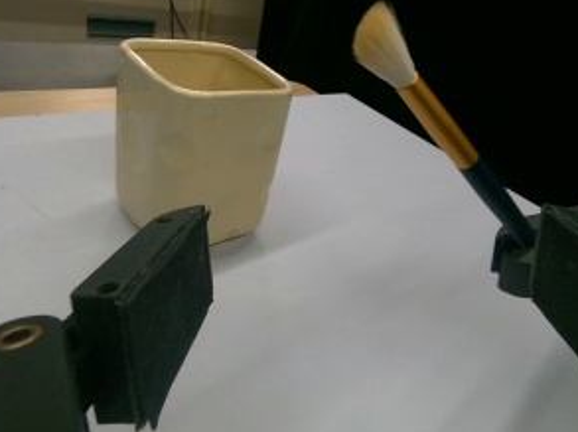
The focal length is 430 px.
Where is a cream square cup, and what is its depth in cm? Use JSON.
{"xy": [204, 99], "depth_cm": 21.0}
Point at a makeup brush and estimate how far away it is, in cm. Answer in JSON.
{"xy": [381, 52], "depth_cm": 10.0}
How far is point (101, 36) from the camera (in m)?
1.347
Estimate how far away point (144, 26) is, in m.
1.430
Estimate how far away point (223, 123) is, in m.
0.225
